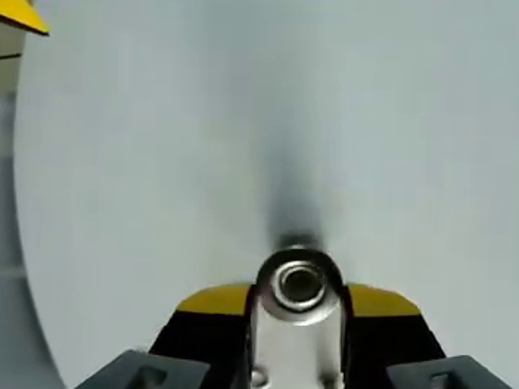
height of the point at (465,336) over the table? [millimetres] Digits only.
0

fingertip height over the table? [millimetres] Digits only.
58

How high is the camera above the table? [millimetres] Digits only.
191

